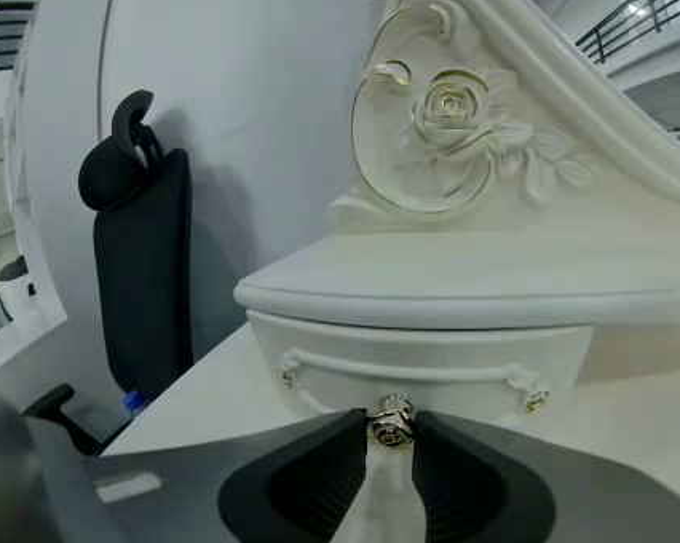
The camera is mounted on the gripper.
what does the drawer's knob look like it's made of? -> It looks like shiny metal.
the depth at the small drawer at (423, 353)? Answer in a sentence. -> The small drawer at (423, 353) lies at roughly 9 cm from the camera.
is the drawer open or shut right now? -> The drawer is shut.
Which lies at the greater depth: the surface at (331, 109) or the surface at (213, 158)? Answer in a sentence. -> From the camera's viewpoint, the farther of the surface at (331, 109) and the surface at (213, 158) is the surface at (213, 158).
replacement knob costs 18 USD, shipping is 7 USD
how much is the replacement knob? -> 18 USD
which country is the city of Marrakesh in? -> Morocco
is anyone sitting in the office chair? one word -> No
